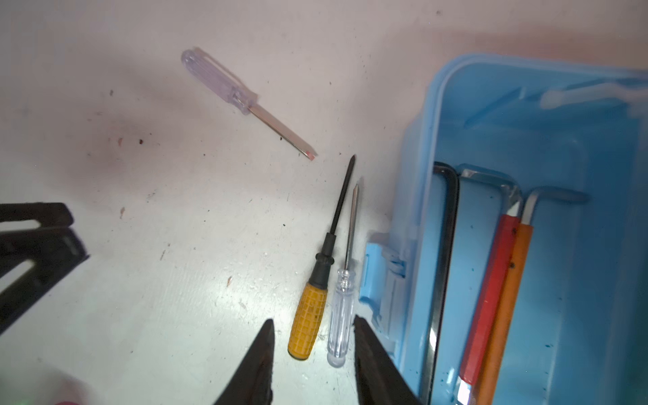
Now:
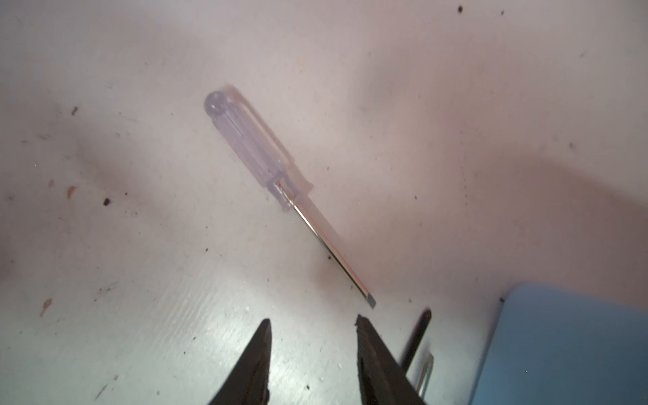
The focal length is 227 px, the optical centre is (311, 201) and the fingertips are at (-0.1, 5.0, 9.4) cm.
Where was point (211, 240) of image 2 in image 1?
[205, 148]
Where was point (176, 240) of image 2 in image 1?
[185, 154]
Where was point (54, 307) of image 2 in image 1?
[126, 211]
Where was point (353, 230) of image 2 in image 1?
[293, 117]
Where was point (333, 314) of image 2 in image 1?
[291, 174]
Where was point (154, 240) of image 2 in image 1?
[172, 157]
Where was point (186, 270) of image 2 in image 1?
[195, 170]
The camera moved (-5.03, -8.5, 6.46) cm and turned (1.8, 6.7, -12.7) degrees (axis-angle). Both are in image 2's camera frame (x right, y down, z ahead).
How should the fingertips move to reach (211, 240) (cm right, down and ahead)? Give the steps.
In image 1: (205, 148)
Lens distortion: small
Without the rotation = (205, 148) rotated by (-1.8, -6.7, 12.7) degrees = (187, 126)
Shift in y = 126 − 240 = -114 px
Pixels from centre = 126 − 201 = -75 px
Depth = (focal length × move down − pixels from centre × move ahead) ÷ shift = (227 × (-8.5) − (-75) × 6.46) ÷ (-114) = (-1929.5 − (-484.5)) ÷ (-114) = -1445 ÷ (-114) = 12.7 cm
Right of the camera ≈ -5.6 cm
Down from the camera ≈ 2.0 cm
From the fingertips = (right, down, depth) − fingertips = (-5.6, 2.0, 12.7) − (-0.1, 5.0, 9.4) = (-5.5, -3.0, 3.3) cm
Between the fingers? no
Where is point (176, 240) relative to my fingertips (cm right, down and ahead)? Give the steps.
In image 1: (185, 154)
Lens distortion: small
Without the rotation = (185, 154) rotated by (-1.8, -6.7, 12.7) degrees = (163, 127)
Shift in y = 127 − 240 = -113 px
Pixels from centre = 127 − 201 = -74 px
Depth = (focal length × move down − pixels from centre × move ahead) ÷ shift = (227 × (-8.5) − (-74) × 6.46) ÷ (-113) = (-1929.5 − (-478.04)) ÷ (-113) = -1451.46 ÷ (-113) = 12.8 cm
Right of the camera = (x − centre x) × depth ÷ focal length = (176 − 311) × 12.8 ÷ 227 = -7.6 cm
Down from the camera = (y − centre y) × depth ÷ focal length = (240 − 201) × 12.8 ÷ 227 = 2.2 cm
From the fingertips = (right, down, depth) − fingertips = (-7.6, 2.2, 12.8) − (-0.1, 5.0, 9.4) = (-7.5, -2.8, 3.4) cm
Between the fingers? no
